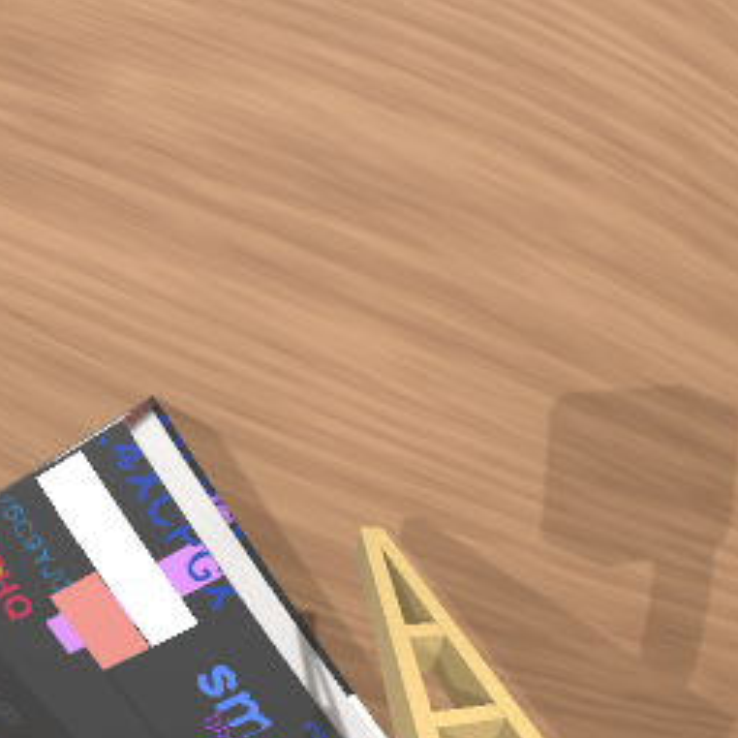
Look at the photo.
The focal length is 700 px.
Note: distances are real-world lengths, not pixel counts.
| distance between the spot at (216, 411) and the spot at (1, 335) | 5.4 centimetres |
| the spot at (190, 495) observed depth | 14.1 centimetres |
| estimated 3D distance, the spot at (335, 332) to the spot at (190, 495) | 4.8 centimetres |
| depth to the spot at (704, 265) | 16.7 centimetres |
